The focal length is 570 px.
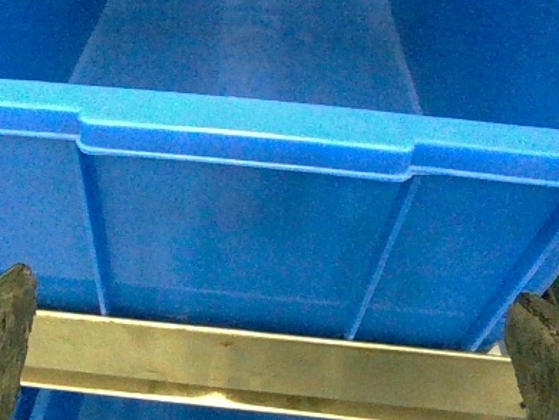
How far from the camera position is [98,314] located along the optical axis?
0.308 metres

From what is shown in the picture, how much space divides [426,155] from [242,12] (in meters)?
0.460

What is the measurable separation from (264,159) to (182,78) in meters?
0.345

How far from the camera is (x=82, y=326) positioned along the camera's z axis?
0.981ft

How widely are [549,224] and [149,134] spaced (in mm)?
164

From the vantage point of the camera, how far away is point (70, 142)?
0.207m

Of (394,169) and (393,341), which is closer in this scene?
(394,169)

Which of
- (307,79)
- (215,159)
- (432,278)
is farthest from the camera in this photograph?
(307,79)

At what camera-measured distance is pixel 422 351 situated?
30.3 cm

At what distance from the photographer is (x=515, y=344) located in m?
0.103

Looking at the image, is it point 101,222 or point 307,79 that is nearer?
point 101,222

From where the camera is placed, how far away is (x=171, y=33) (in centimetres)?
56.2

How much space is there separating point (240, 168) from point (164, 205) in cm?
4.1

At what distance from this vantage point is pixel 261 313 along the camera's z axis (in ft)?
0.992

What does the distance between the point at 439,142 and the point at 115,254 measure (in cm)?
15.4

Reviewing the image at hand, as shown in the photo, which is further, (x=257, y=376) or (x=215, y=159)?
(x=257, y=376)

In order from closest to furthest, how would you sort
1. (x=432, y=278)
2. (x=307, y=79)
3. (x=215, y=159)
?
(x=215, y=159) < (x=432, y=278) < (x=307, y=79)

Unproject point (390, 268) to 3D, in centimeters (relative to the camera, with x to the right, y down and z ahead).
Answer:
(5.0, 2.6, 26.8)

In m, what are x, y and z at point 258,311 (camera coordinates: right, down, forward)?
(-0.011, 0.052, 0.301)

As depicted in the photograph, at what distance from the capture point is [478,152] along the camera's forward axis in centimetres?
19.9

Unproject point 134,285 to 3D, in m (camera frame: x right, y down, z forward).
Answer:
(-0.074, 0.038, 0.286)

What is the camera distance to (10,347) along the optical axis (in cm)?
8.6

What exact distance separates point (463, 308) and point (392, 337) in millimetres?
42
